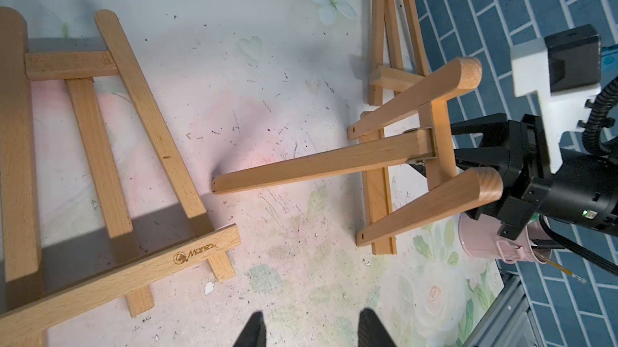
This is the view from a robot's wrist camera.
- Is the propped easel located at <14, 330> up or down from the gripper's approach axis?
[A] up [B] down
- B
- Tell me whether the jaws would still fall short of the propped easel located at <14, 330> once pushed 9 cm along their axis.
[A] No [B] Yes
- A
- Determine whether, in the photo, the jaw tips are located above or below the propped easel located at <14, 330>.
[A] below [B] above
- B
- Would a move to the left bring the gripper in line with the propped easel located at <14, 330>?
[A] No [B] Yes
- B
